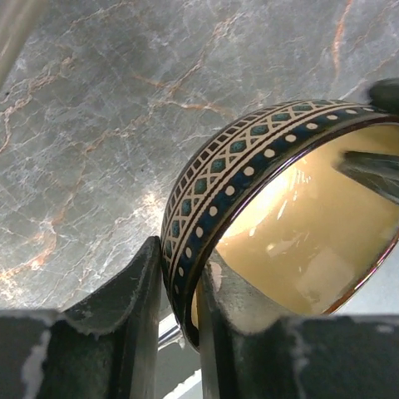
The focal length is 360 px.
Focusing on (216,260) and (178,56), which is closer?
(216,260)

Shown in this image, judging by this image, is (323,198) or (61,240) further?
(61,240)

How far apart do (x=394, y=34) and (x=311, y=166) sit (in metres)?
0.245

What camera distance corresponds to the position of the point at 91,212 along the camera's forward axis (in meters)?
0.232

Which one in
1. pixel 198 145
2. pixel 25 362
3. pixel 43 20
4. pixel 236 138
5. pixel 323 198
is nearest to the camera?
pixel 25 362

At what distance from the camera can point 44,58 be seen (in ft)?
0.644

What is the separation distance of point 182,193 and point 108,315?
50 millimetres

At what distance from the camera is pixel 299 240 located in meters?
0.173

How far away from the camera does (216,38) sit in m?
0.244

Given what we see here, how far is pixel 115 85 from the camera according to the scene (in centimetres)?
21.9

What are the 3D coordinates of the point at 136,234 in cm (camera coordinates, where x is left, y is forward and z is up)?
(4.5, 25.3, -2.5)

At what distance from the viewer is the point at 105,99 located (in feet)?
0.718

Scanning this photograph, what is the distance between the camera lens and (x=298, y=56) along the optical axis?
28.1 cm

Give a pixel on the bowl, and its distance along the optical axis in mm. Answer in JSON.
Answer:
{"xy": [307, 224], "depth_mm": 172}

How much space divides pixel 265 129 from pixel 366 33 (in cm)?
26.2

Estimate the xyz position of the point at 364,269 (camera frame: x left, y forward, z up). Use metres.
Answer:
(-0.078, 0.173, -0.033)

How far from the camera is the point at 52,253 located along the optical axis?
22.7 cm
